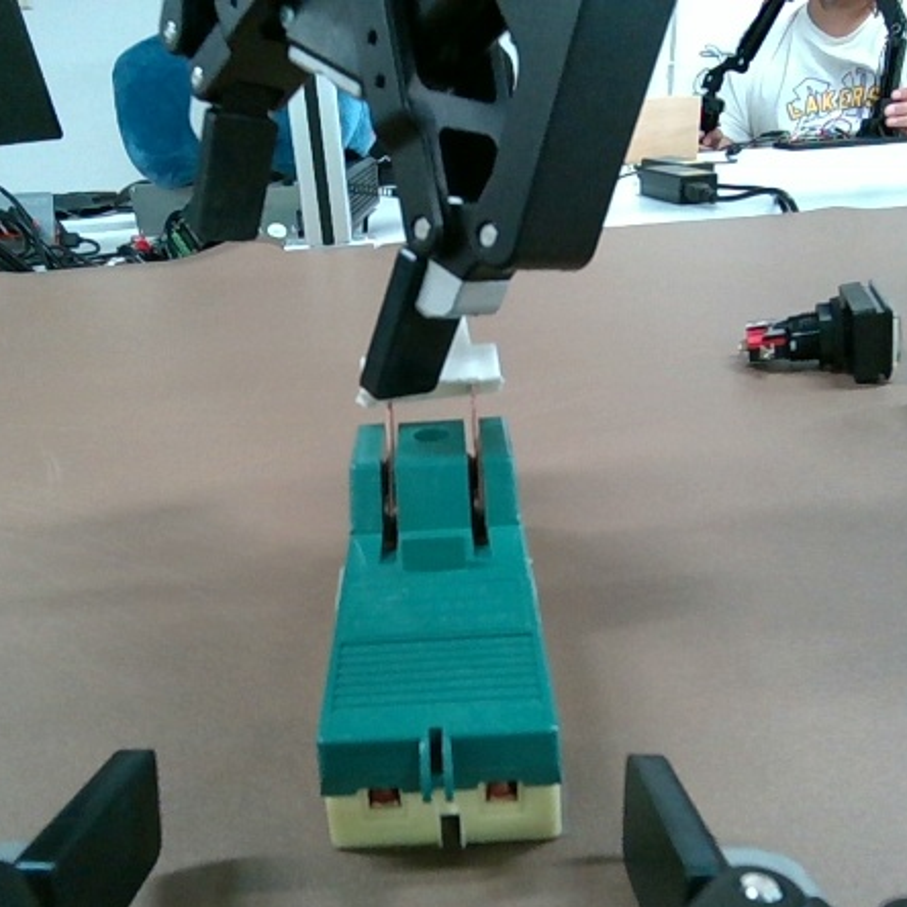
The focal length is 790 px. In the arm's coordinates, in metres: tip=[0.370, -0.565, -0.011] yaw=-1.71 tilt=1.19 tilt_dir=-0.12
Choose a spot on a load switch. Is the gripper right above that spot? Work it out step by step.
Load switch: at (438, 652)
Going straight down, the gripper lands at: (391, 798)
Error right in the picture ≈ 0.011 m
Error up in the picture ≈ 0.007 m
Picture right, in the arm's axes = (cos(yaw), sin(yaw)) = (cos(-1.71), sin(-1.71)) = (-0.139, -0.990)
Picture up, in the arm's axes = (-sin(yaw), cos(yaw)) = (0.990, -0.139)
Move = error right × picture right + error up × picture up = 0.011 × (-0.139, -0.990) + 0.007 × (0.990, -0.139) = (0.005, -0.012) m
Target = tip + move = (0.370, -0.565) + (0.005, -0.012) = (0.375, -0.577) m
Length of the move = √(0.005² + (-0.012)²) = 0.013 m
Lined up (within 0.02 m)? 0.013 < 0.02, so yes
